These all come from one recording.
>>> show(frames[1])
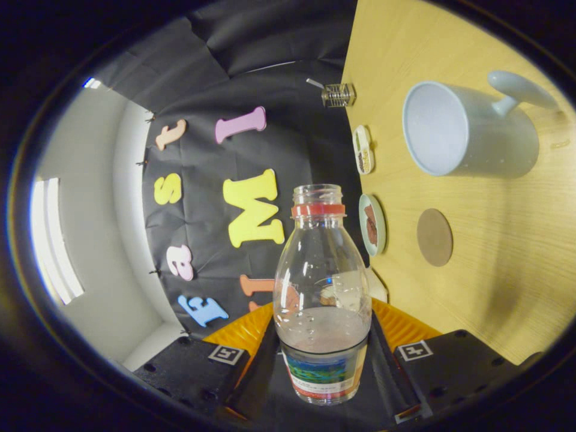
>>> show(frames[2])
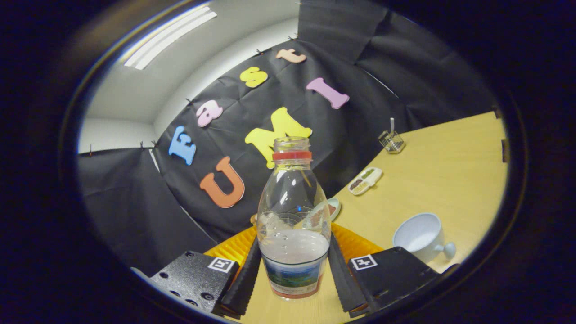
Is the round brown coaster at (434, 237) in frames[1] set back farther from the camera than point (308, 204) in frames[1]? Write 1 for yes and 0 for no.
1
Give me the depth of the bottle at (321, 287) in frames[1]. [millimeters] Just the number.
91
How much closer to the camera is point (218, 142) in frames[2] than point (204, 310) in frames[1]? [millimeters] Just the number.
149
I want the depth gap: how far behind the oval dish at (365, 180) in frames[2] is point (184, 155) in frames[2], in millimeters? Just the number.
325
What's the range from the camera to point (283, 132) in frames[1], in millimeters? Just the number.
833
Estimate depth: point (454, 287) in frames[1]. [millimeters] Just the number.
189
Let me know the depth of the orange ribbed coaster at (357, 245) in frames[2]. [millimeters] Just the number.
92
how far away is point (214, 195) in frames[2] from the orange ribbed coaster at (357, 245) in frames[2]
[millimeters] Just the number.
991
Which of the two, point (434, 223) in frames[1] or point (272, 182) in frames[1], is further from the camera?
point (272, 182) in frames[1]
